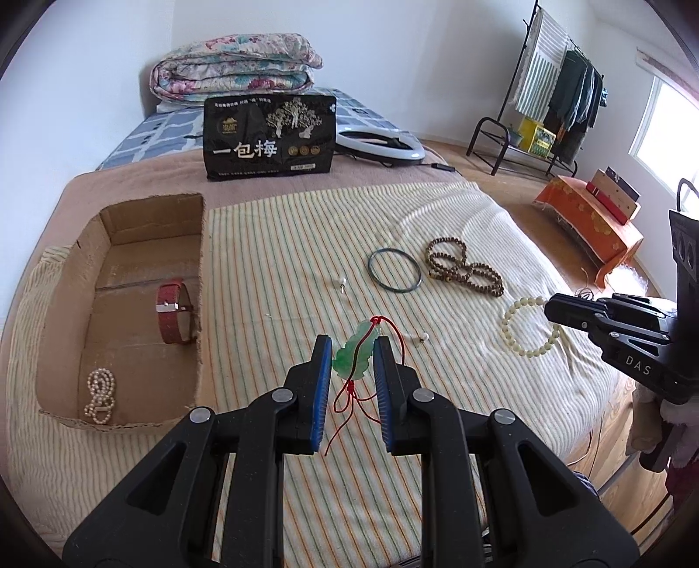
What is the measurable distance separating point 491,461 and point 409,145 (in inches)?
28.53

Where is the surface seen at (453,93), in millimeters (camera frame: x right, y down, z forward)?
(793, -1405, 1623)

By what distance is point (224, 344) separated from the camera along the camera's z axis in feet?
0.74

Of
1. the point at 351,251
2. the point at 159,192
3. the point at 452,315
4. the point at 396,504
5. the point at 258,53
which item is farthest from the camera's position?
the point at 258,53

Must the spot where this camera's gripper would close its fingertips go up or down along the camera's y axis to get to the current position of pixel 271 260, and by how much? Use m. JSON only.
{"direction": "up", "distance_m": 0.052}

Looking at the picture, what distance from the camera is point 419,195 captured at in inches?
18.91

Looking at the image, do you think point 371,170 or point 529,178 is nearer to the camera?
point 371,170

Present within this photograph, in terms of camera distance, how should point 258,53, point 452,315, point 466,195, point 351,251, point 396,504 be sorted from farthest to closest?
point 258,53 > point 466,195 > point 351,251 > point 452,315 > point 396,504

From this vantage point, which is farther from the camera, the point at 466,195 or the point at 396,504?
the point at 466,195

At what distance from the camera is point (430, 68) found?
4.698ft

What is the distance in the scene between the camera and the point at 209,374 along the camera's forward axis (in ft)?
0.59

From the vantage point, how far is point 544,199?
4.535ft

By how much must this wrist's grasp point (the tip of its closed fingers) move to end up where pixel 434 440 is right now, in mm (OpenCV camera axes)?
(21, 6, -76)

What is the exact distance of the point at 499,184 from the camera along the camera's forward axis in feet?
5.21

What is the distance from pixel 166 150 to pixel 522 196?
198.2cm

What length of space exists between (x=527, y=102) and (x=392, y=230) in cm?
204.1

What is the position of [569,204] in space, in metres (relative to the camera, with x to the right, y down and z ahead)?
(1.356, -0.442, 1.211)

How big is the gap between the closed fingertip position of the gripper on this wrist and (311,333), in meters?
0.13

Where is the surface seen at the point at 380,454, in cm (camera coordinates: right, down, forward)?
(2.5, 14.7, 18.6)

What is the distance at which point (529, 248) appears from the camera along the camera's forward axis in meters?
0.44

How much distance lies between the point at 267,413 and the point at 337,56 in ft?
5.96

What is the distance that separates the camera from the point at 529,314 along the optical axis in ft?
1.05

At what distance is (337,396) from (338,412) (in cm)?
1.5

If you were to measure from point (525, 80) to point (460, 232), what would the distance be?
6.182ft

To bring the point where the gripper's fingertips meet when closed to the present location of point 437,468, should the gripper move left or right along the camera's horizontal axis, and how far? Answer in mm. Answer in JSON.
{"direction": "right", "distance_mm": 19}

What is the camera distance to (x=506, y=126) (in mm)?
1650

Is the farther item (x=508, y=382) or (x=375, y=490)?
(x=508, y=382)
